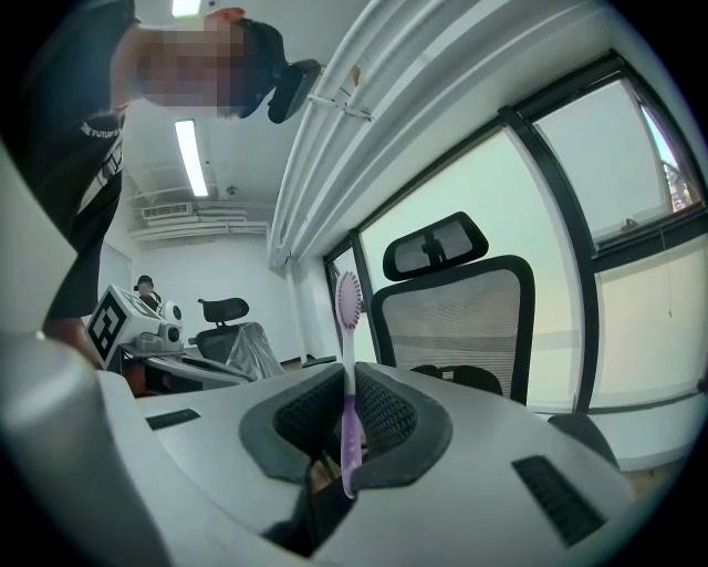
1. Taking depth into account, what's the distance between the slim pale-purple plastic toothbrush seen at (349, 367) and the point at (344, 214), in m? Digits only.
1.57
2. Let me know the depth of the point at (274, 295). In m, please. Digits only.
3.07
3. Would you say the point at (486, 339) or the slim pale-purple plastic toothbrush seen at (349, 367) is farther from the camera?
point at (486, 339)
